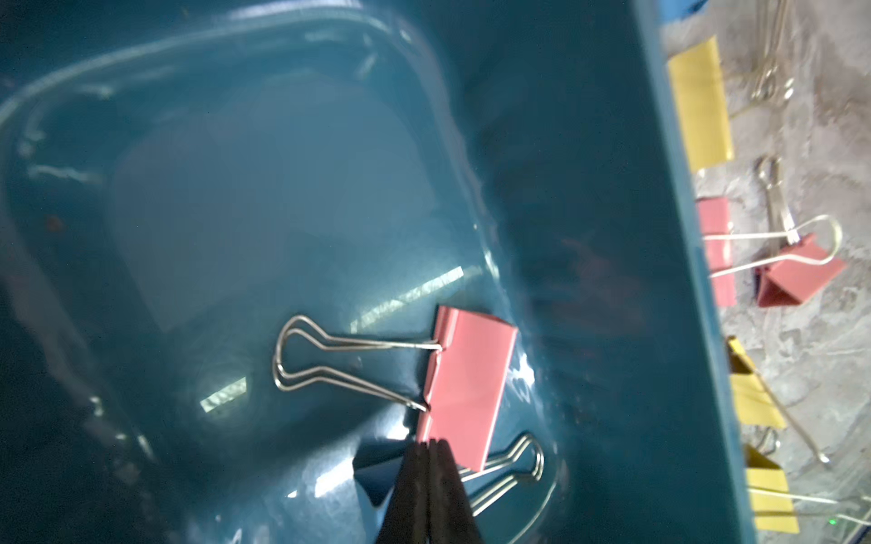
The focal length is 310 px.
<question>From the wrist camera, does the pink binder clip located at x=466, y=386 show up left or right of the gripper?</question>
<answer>Right.</answer>
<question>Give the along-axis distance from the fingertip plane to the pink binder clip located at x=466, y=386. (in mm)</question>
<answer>Roughly 17 mm.</answer>
